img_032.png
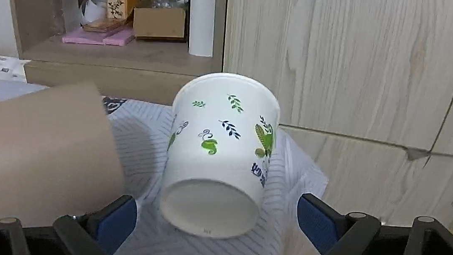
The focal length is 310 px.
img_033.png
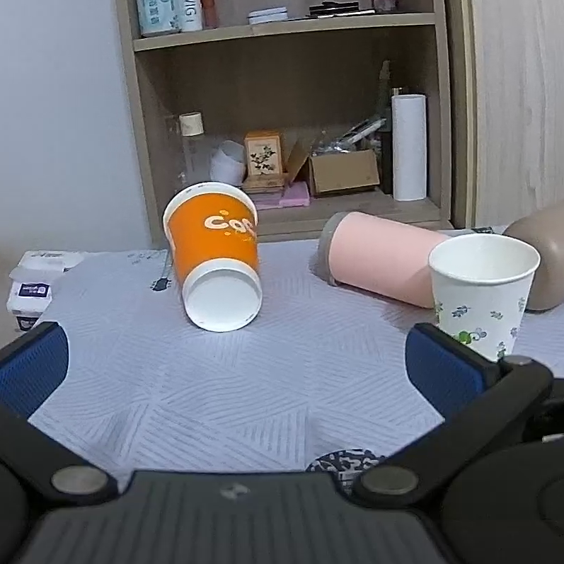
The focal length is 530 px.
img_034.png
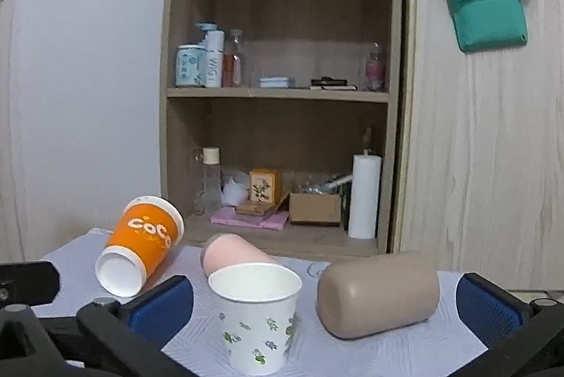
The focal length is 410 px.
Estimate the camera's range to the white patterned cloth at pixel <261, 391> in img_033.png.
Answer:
About 32 cm.
